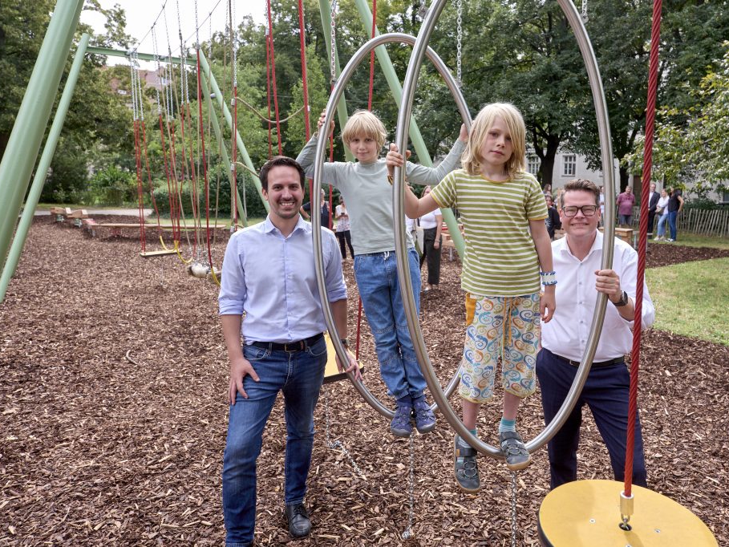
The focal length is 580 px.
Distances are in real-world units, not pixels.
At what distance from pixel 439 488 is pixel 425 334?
3857 mm

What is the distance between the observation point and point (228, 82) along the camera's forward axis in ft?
84.4

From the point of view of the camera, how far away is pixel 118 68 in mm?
36481

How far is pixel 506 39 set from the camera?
2582cm

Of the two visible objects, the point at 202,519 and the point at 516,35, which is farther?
the point at 516,35

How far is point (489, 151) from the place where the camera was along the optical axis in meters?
2.48

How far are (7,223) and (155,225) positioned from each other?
15.7 metres

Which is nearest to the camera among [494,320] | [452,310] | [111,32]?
[494,320]

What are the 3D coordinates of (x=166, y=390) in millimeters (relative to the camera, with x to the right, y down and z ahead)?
(-1927, 1135, 5654)

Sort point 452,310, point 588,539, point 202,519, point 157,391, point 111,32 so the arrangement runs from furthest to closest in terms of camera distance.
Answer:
point 111,32, point 452,310, point 157,391, point 202,519, point 588,539

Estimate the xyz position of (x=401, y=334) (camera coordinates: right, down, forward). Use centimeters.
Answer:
(21, 36, 337)

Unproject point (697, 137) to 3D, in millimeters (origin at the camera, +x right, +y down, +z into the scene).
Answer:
(6504, -2656, 11346)

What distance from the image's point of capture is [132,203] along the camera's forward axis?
3636cm

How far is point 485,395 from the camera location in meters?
2.66

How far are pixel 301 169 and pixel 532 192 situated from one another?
45.3 inches

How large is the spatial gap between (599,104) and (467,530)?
8.10 ft

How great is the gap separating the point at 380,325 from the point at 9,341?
5645 mm

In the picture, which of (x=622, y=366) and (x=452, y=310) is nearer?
(x=622, y=366)

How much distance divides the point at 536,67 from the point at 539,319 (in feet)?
81.7

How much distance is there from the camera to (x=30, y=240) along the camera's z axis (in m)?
17.4

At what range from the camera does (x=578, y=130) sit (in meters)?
26.5

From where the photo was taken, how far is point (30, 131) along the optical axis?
12.9 ft
